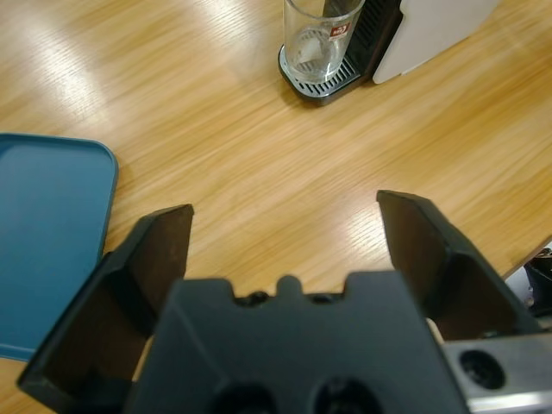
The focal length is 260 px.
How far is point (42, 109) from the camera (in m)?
0.30
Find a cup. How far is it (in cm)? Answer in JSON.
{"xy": [319, 26], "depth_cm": 21.4}
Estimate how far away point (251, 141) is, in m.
0.31
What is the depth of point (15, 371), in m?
0.26
